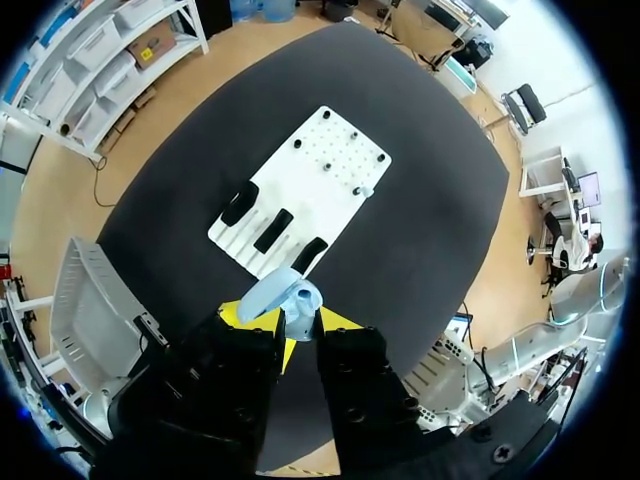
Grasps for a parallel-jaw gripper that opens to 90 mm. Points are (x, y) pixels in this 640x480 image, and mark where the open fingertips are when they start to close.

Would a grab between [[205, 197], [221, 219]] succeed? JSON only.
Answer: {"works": false, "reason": "finger_hits_object"}

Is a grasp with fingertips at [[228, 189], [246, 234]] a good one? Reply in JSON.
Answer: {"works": true}

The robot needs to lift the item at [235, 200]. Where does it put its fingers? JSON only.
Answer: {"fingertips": [[230, 195], [254, 217]]}

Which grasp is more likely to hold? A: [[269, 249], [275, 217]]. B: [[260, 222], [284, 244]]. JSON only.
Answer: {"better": "B", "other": "too_narrow"}

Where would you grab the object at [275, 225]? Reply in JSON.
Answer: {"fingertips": [[262, 222], [284, 241]]}

